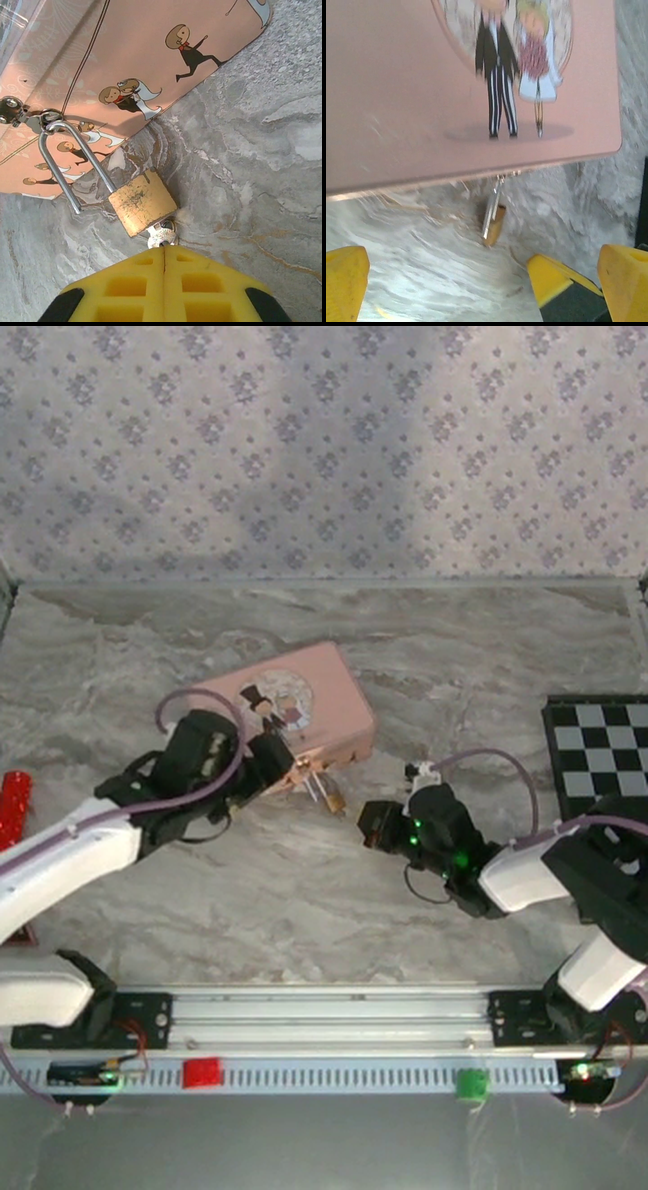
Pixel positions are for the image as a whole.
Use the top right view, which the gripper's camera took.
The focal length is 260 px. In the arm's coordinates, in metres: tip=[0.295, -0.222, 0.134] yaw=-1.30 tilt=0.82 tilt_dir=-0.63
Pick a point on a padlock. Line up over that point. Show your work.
Padlock: pixel (494, 215)
Where the gripper would land: (374, 215)
Gap right in the picture ≈ 0.103 m
Gap up in the picture ≈ -0.010 m
Picture right, in the arm's axes = (cos(yaw), sin(yaw)) = (cos(-1.30), sin(-1.30)) = (0.267, -0.964)
Picture up, in the arm's axes = (-sin(yaw), cos(yaw)) = (0.964, 0.267)
Move = gap right × picture right + gap up × picture up = 0.103 × (0.267, -0.964) + (-0.010) × (0.964, 0.267) = (0.018, -0.102) m
New position = tip + move = (0.295, -0.222) + (0.018, -0.102) = (0.313, -0.324) m
Length of the move = √(0.018² + (-0.102)²) = 0.104 m
Lined up before moving (within 0.02 m)? 0.104 ≥ 0.02, so no
